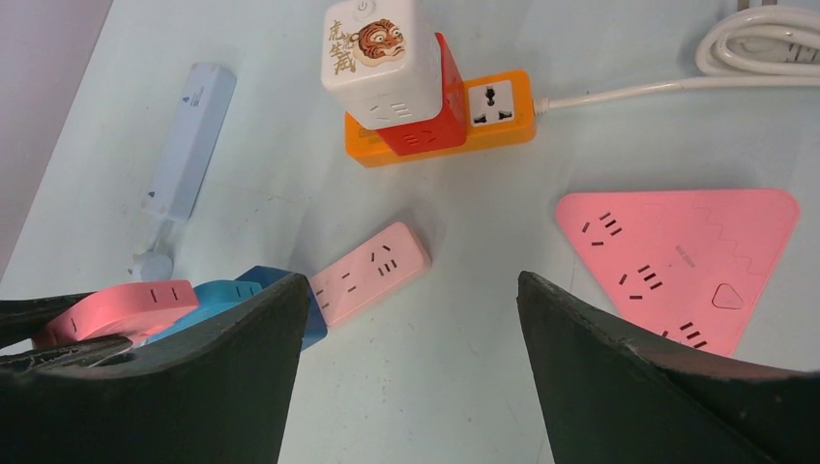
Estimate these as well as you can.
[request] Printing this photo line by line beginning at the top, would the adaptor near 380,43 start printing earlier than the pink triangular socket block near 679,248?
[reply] yes
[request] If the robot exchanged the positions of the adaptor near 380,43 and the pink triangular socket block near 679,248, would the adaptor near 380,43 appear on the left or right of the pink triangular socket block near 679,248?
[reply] right
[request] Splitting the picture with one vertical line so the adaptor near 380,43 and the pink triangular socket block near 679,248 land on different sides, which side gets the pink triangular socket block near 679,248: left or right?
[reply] right
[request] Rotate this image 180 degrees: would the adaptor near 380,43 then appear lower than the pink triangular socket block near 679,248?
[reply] yes
